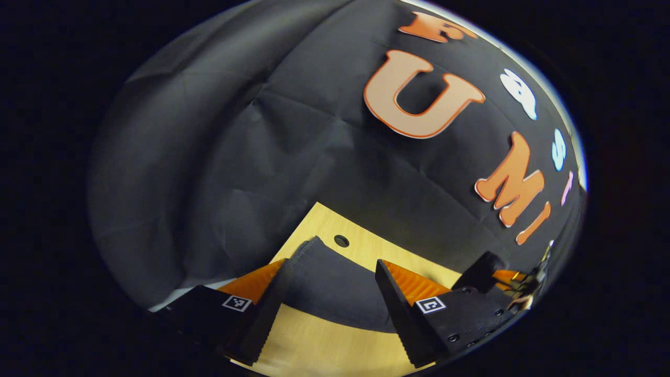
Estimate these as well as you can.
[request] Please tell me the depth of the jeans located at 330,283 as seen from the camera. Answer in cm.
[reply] 32.0 cm.
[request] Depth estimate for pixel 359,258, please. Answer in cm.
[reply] 46.6 cm.
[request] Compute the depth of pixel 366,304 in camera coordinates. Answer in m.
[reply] 0.299 m.
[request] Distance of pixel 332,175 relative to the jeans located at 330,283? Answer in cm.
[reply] 38.1 cm.
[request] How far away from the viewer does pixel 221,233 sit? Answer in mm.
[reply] 503 mm.
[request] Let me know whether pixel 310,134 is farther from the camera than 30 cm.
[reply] Yes.
